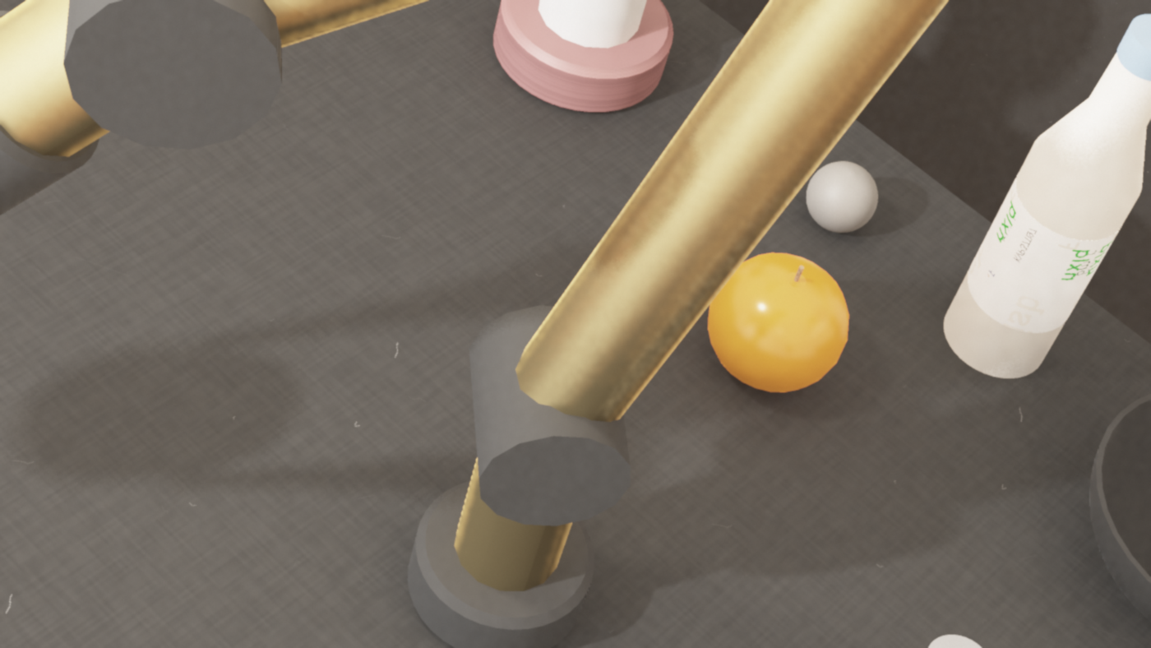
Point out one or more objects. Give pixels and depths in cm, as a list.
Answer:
- ball (842, 196): 118.1 cm

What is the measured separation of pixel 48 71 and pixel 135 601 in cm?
36.9

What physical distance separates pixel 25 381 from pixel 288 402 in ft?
0.426

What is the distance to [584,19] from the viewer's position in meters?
1.205

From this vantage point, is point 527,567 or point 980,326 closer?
point 527,567

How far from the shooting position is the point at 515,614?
3.132 ft

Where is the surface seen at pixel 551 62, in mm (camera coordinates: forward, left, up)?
(1208, 14, 152)

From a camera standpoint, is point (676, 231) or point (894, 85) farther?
point (894, 85)

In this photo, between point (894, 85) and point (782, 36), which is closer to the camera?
point (782, 36)

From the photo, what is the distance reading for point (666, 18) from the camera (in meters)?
1.251

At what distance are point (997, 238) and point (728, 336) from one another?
157 millimetres

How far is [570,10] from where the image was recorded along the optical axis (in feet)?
3.949

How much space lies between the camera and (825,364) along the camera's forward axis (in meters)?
1.088

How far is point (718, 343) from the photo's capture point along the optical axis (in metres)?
1.094

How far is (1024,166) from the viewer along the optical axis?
3.565ft

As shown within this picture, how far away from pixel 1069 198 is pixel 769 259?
15.7 cm

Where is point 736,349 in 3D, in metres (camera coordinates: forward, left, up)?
(1.083, -0.084, -0.013)

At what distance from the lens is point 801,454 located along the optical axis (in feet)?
3.600
